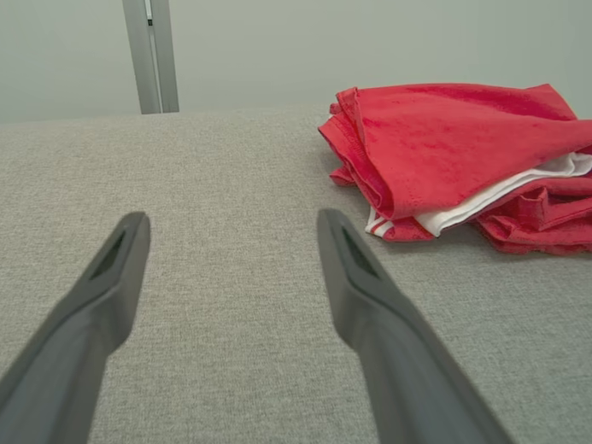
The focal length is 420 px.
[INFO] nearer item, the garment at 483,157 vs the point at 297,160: the garment at 483,157
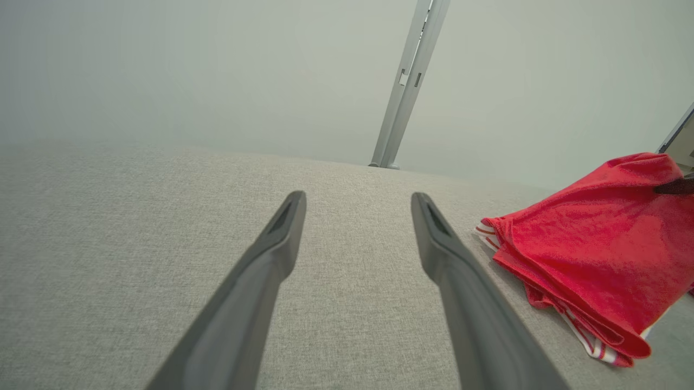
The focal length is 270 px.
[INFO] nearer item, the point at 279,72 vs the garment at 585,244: the garment at 585,244
